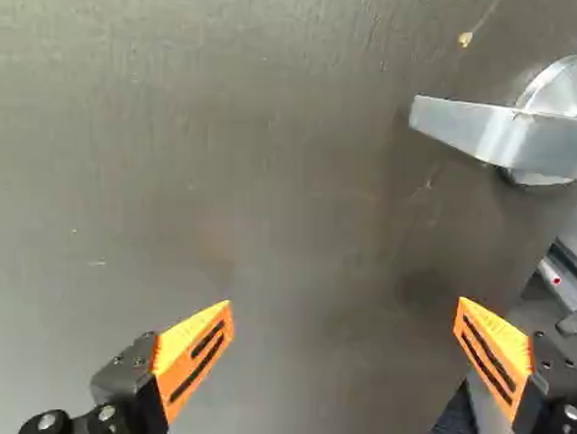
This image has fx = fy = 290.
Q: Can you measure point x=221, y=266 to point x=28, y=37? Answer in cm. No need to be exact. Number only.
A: 13
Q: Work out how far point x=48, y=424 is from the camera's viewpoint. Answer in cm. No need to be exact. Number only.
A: 11
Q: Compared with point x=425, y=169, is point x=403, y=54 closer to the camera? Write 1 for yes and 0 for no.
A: 1
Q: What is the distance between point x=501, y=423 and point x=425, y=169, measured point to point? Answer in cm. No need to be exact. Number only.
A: 114
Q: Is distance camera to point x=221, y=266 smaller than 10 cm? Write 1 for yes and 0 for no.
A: 0
